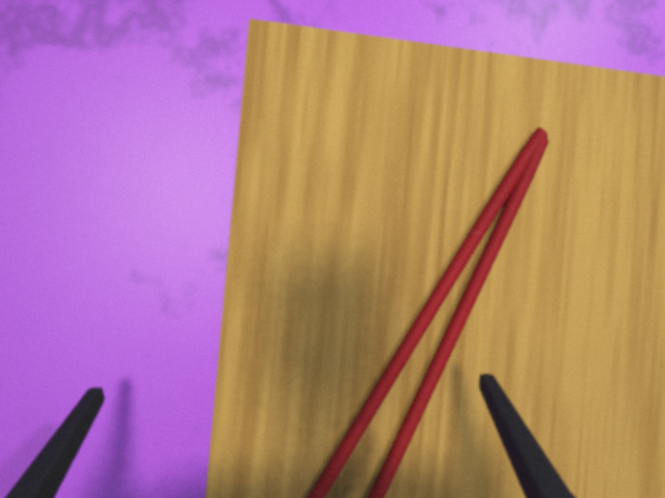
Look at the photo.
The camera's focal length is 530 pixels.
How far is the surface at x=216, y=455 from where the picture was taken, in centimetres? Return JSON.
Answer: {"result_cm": 15.4}
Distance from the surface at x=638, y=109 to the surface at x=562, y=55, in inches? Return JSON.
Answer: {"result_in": 1.2}
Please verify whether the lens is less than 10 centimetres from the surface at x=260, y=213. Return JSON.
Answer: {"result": false}
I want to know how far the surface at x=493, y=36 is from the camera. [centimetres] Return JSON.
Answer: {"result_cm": 16.8}
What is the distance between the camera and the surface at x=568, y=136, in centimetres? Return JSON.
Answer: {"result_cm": 17.1}
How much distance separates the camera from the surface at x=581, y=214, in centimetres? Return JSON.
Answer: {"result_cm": 17.2}
